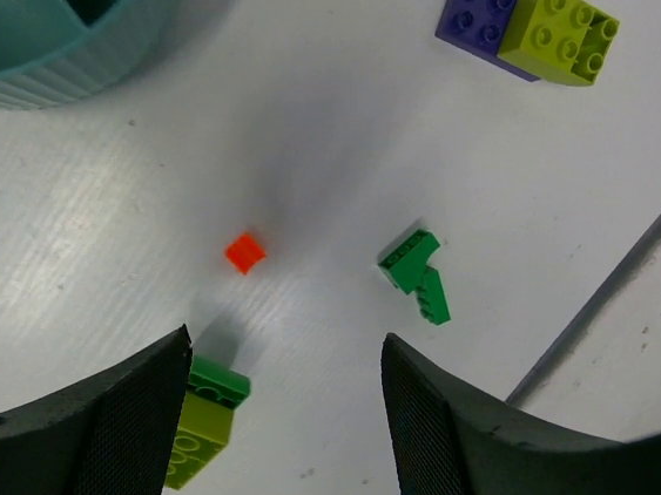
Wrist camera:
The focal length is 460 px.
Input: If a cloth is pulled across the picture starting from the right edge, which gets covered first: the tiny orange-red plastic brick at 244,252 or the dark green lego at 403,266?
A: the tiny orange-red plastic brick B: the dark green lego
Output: B: the dark green lego
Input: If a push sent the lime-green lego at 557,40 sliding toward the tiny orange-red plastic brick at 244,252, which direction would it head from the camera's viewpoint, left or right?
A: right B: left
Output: B: left
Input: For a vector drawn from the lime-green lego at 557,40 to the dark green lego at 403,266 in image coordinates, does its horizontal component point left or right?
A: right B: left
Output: B: left
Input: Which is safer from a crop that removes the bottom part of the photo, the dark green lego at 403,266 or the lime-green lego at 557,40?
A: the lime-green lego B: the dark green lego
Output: A: the lime-green lego
